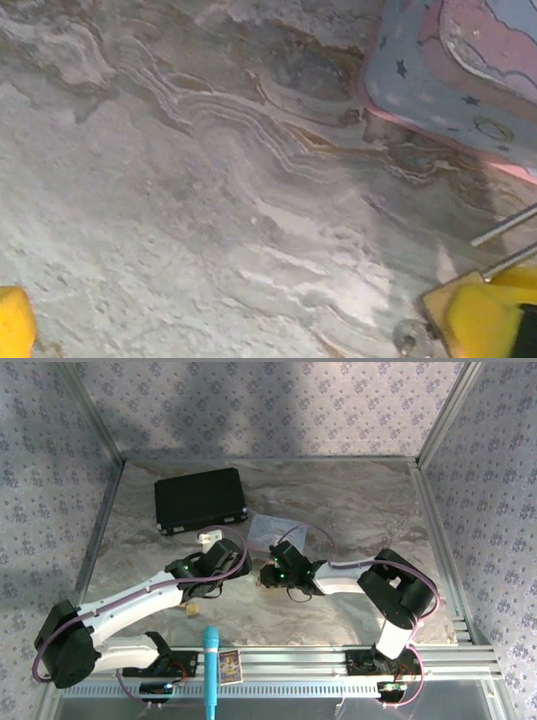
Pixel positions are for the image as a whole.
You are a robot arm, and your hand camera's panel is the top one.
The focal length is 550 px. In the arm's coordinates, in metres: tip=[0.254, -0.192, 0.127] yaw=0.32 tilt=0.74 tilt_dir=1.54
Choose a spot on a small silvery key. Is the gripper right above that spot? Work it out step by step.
Small silvery key: at (412, 346)
Going straight down, the gripper lands at: (212, 278)
Offset right in the picture ≈ 0.079 m
Offset up in the picture ≈ -0.027 m
Picture right, in the arm's axes = (cos(yaw), sin(yaw)) = (cos(0.32), sin(0.32)) = (0.949, 0.315)
Picture up, in the arm's axes = (-sin(yaw), cos(yaw)) = (-0.315, 0.949)
Move = offset right × picture right + offset up × picture up = 0.079 × (0.949, 0.315) + (-0.027) × (-0.315, 0.949) = (0.083, -0.001) m
New position = tip + move = (0.254, -0.192) + (0.083, -0.001) = (0.337, -0.193) m
Distance to move = √(0.083² + (-0.001)²) = 0.083 m
Lined up (within 0.02 m)? 0.083 ≥ 0.02, so no
